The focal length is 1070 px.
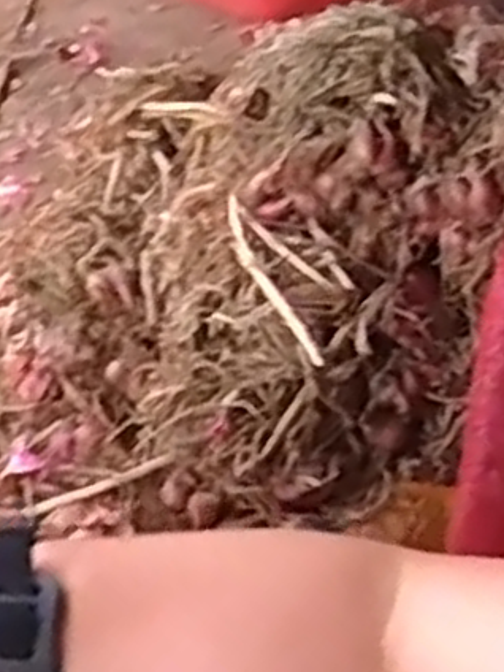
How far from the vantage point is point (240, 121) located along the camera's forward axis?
964 mm

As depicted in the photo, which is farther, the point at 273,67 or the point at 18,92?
the point at 18,92

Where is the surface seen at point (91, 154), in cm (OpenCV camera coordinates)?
(-18.8, -21.2, 123.0)

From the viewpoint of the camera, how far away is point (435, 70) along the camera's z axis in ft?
2.95

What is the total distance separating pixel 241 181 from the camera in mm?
946

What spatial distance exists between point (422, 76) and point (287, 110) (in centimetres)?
11.8

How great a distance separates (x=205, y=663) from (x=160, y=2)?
1205 millimetres

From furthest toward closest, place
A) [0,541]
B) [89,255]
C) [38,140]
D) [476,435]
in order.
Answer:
[38,140], [89,255], [476,435], [0,541]

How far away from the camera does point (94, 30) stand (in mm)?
1407

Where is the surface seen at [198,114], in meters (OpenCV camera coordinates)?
(-0.055, -0.229, 1.091)

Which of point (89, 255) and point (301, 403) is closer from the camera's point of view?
point (301, 403)

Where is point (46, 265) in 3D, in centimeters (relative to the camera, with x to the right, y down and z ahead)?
(-19.8, -6.8, 102.4)

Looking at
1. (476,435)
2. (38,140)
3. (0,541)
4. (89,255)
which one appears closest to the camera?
(0,541)

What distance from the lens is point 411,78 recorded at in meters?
0.88

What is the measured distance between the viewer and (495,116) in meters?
0.90

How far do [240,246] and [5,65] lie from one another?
59.3 centimetres

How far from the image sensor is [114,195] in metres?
1.11

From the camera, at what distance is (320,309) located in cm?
91.2

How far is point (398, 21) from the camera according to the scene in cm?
89.3

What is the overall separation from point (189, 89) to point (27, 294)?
11.62 inches

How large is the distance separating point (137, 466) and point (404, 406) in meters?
0.24

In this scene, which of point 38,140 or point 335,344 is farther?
point 38,140

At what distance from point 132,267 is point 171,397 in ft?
0.54
